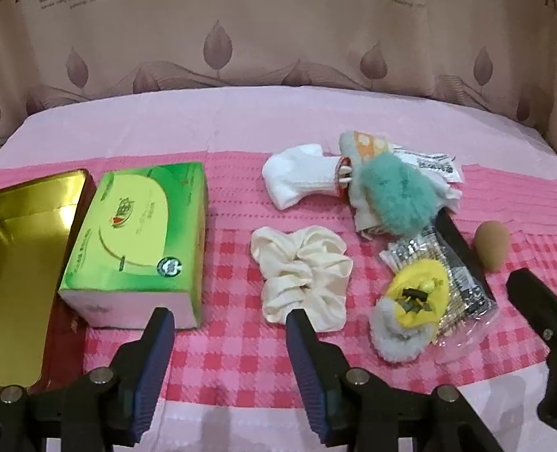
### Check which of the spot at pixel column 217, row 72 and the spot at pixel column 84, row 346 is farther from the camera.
spot at pixel column 217, row 72

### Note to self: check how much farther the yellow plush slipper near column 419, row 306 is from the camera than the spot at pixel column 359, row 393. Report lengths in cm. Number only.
14.0

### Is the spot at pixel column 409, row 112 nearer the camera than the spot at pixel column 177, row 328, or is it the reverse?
spot at pixel column 177, row 328

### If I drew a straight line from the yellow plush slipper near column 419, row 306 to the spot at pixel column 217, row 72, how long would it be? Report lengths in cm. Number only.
49.7

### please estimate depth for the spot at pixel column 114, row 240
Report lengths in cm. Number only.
19.7

